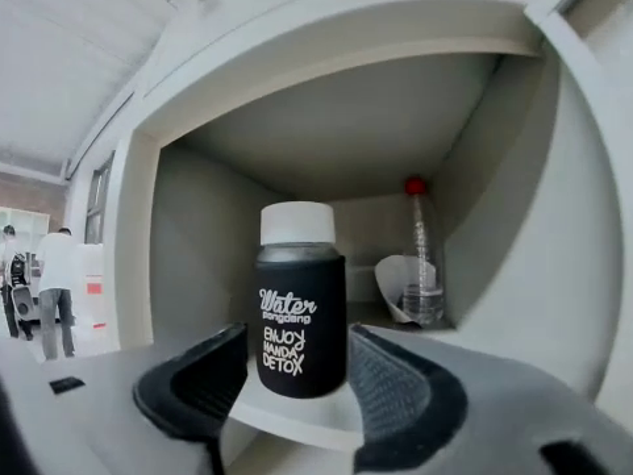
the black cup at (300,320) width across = 3 inches
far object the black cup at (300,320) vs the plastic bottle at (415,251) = The plastic bottle
